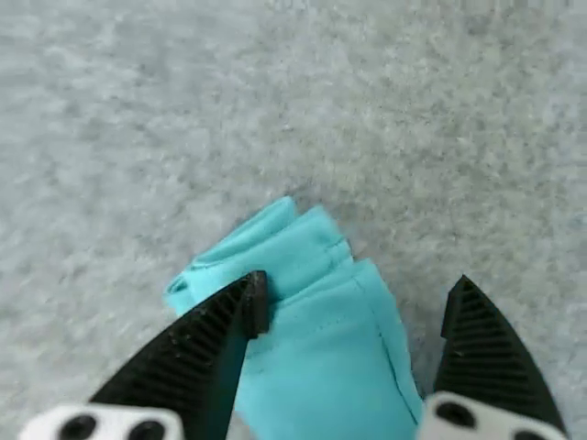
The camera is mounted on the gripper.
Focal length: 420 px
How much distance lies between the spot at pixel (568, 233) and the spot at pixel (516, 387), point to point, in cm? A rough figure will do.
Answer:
Estimated: 11 cm.
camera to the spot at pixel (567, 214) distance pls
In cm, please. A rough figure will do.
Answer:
That's 16 cm.
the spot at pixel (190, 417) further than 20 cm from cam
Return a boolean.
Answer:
False
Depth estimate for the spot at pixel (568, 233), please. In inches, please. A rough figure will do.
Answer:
About 6 in from the camera.
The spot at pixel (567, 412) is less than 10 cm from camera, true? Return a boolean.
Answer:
False
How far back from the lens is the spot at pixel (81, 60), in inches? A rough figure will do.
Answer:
Approximately 5 in.
